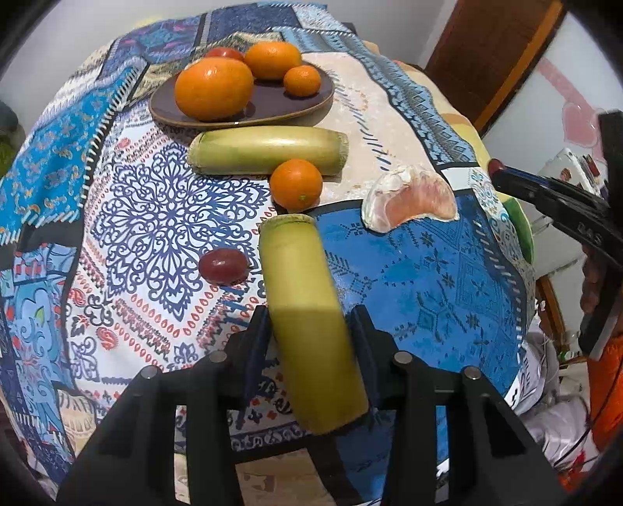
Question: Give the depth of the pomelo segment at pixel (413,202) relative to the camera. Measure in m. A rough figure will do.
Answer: Roughly 0.17 metres

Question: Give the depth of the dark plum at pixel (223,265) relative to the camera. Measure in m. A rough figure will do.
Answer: Roughly 0.12 metres

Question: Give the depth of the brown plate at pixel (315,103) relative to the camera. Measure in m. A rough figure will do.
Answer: Roughly 0.19 metres

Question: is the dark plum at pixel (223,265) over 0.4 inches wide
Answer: Yes

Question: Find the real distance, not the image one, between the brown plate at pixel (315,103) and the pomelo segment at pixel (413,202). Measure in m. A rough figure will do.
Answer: Roughly 0.12 metres

